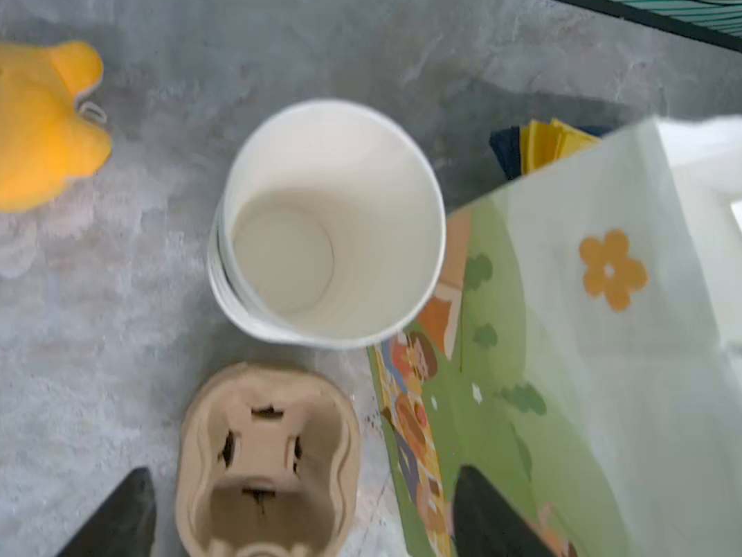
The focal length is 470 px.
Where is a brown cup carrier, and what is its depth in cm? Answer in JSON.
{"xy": [270, 437], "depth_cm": 31.0}
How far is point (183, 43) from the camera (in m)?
0.404
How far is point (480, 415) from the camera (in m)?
0.246
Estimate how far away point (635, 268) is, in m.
0.150
